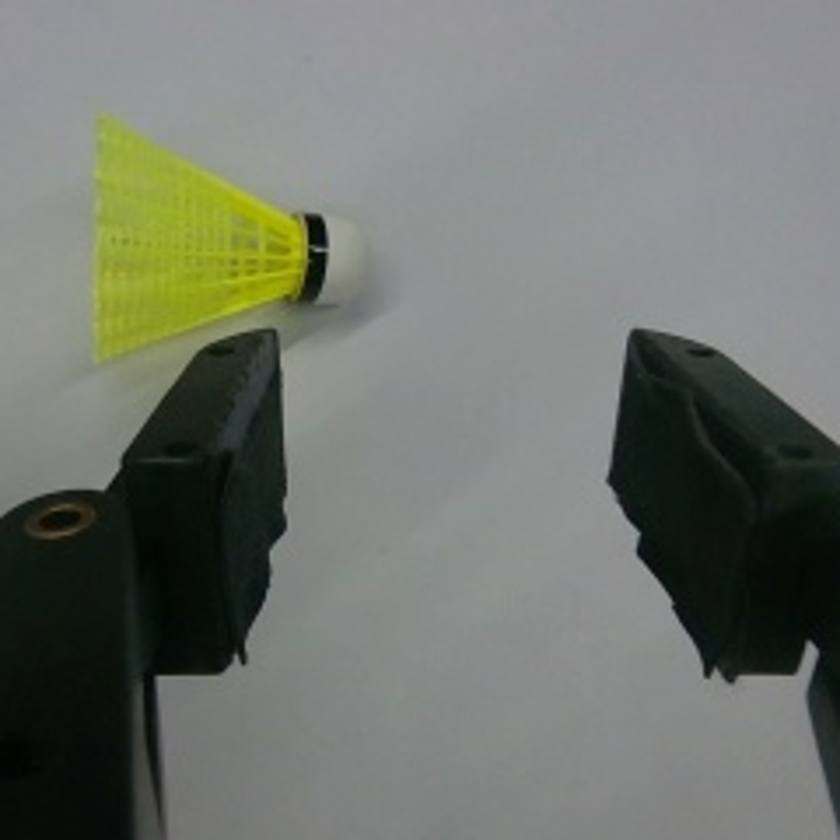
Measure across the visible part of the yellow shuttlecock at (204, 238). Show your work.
True size: about 7.2 cm
Edge pixels: (96, 238), (358, 238)
Size in the image = 358 - 96 = 262 px
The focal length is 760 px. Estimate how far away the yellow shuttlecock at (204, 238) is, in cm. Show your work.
Depth = focal length * true size / size in the image = 760 * 7.2 / 262 = 20.9 cm
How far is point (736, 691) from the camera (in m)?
0.22
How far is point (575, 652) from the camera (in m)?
0.21
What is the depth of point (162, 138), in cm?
25.0
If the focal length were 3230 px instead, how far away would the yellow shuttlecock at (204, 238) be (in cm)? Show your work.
Depth = focal length * true size / size in the image = 3230 * 7.2 / 262 = 88.8 cm
